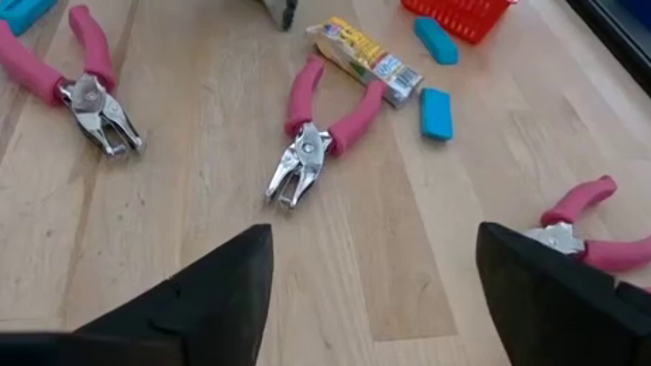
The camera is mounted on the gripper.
If the image is rotated 180 degrees, which side of the yellow packet at pixel x=348, y=48 does the blue Ticonderoga eraser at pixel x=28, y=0 end up on: right or left? Right.
If you faced the camera, which of your ears, left or right, would be nearer to the blue Ticonderoga eraser? Right.
